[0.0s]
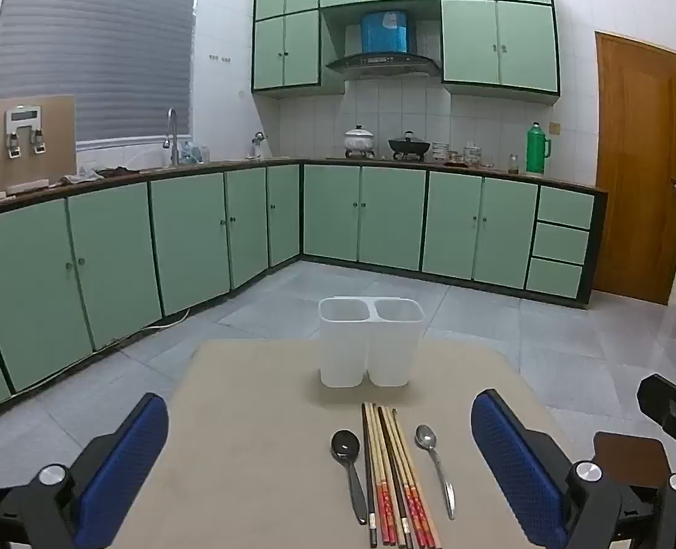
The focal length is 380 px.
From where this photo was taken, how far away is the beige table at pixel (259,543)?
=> about 29.7 centimeters
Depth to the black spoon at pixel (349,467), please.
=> about 40.2 centimeters
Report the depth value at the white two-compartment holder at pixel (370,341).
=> about 53.4 centimeters
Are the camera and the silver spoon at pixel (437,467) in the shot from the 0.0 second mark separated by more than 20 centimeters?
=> yes
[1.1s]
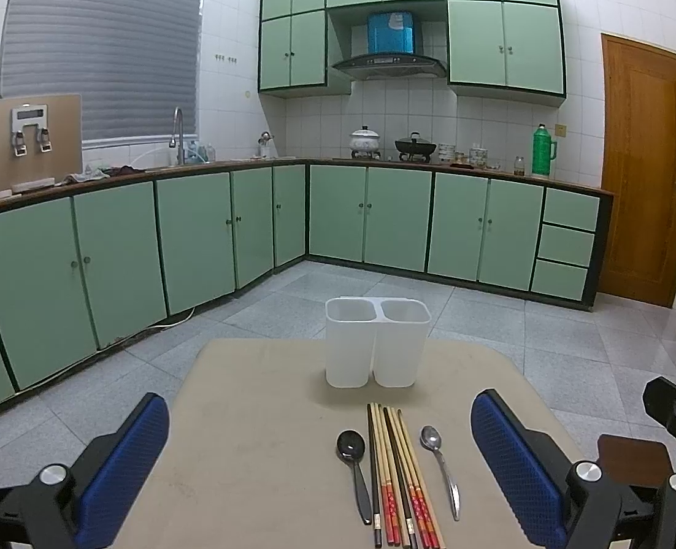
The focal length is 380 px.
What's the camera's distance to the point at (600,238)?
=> about 193.6 centimeters
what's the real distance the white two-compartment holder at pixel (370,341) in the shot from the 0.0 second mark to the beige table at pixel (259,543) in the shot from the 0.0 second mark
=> about 31.7 centimeters
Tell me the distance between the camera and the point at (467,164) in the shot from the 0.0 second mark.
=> about 233.3 centimeters
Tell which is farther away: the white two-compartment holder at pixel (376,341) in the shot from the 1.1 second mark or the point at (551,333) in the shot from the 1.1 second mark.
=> the point at (551,333) in the shot from the 1.1 second mark
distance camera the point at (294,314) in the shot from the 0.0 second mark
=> about 200.0 centimeters
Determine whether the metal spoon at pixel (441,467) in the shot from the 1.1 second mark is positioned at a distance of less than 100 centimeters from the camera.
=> yes
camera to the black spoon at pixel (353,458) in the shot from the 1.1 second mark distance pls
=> about 41.5 centimeters
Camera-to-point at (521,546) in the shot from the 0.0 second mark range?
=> about 28.1 centimeters
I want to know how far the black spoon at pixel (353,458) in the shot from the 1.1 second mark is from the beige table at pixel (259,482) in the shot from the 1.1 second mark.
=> about 11.7 centimeters
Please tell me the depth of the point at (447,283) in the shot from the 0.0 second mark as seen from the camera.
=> about 250.0 centimeters
